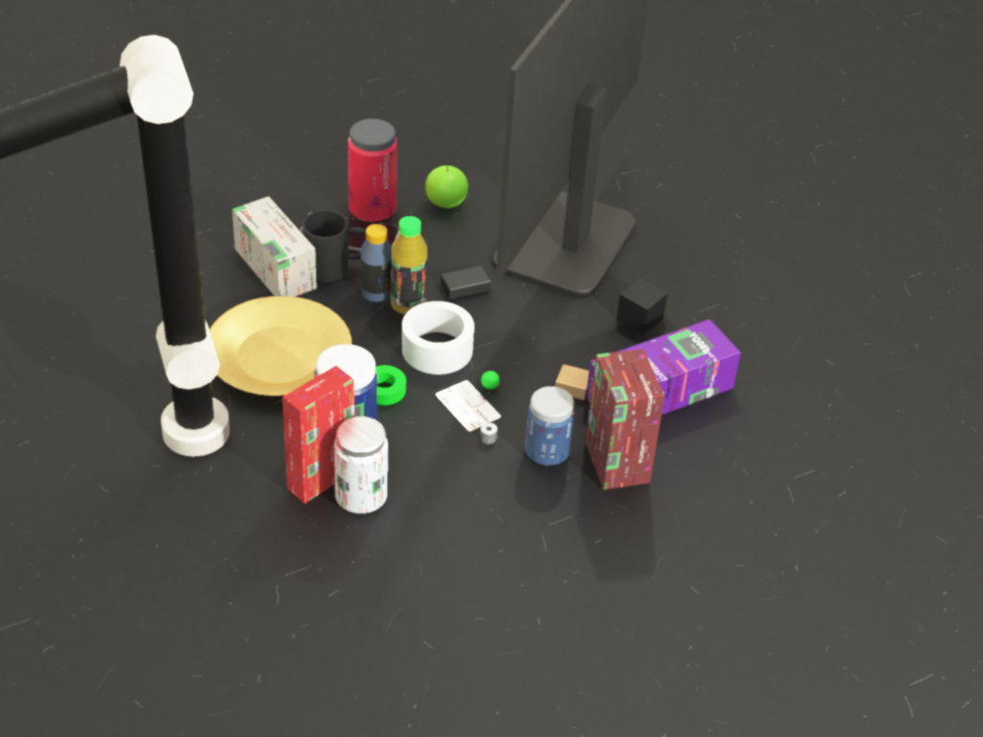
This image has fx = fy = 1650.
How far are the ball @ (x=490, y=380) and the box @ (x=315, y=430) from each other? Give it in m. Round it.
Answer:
0.3 meters
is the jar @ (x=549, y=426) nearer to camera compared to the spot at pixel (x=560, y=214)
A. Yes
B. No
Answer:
A
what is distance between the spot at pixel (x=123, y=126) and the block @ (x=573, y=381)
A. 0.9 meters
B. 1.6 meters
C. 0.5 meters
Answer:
A
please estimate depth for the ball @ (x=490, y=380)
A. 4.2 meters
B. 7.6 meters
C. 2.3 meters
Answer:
C
